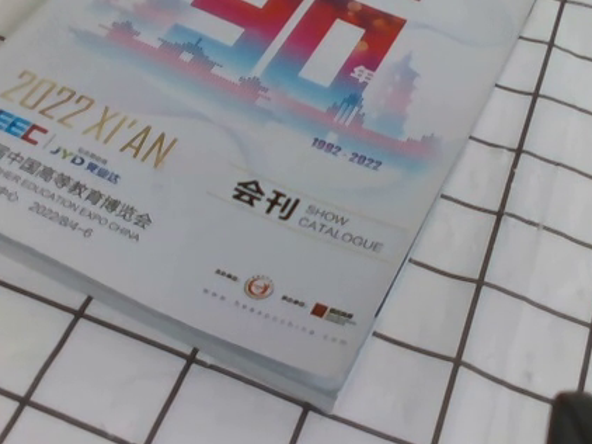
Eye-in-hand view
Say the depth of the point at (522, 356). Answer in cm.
35.4 centimeters.
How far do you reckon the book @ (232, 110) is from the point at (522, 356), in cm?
16.9 centimeters.
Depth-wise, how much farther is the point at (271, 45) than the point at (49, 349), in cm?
9.3 centimeters.
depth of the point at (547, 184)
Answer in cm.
40.6 centimeters.
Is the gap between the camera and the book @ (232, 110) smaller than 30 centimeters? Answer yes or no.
No.
